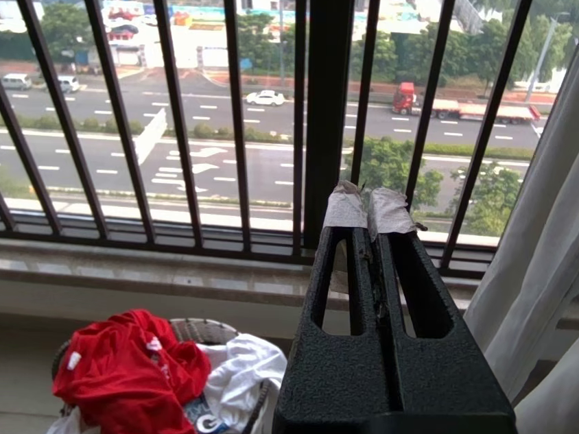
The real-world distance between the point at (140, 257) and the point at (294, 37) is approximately 28.1 in.
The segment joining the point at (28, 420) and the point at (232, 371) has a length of 26.6 in.
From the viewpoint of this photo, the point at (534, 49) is 31.1 in away.
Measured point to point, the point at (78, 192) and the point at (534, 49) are 43.0 in apart.
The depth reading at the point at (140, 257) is 47.8 in.
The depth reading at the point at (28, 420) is 46.8 in.
